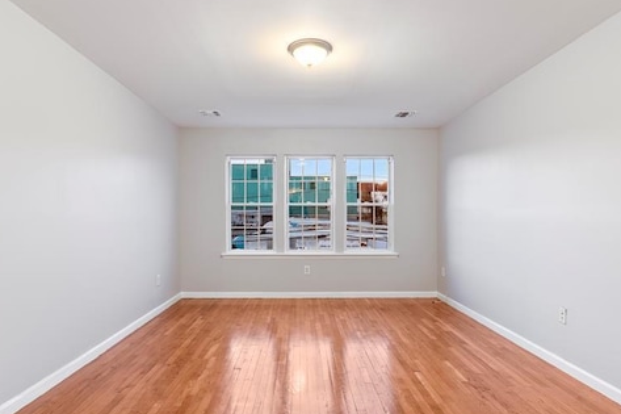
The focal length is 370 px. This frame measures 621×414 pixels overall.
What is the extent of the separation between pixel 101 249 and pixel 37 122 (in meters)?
1.21

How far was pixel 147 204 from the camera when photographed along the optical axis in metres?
4.38

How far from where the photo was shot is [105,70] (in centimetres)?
339

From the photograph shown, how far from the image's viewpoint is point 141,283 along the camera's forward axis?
4.14 metres

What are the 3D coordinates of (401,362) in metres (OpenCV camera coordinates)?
(0.76, 1.31, 3.05)

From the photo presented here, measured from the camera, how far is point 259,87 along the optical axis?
384 cm

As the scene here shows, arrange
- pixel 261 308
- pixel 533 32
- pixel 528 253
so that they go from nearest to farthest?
pixel 533 32, pixel 528 253, pixel 261 308

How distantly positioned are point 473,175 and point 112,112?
159 inches

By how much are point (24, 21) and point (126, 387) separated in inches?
100

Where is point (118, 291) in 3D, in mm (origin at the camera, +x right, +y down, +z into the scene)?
(-1899, 839, 3597)

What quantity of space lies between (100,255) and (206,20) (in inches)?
85.6

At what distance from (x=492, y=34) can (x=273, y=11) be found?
5.27ft

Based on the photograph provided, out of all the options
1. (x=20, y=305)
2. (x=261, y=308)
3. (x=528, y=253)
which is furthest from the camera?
(x=261, y=308)

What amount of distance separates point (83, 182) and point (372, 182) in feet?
13.0

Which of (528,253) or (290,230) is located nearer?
(528,253)

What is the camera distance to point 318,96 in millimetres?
4137

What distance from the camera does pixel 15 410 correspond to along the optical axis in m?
2.20

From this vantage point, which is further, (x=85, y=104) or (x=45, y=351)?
(x=85, y=104)

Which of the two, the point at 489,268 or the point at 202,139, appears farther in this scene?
the point at 202,139

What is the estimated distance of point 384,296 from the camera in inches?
220

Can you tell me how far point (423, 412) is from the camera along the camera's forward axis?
2241mm

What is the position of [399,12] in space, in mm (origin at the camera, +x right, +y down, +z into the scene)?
(579, -1255, 2501)

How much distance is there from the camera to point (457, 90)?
399cm
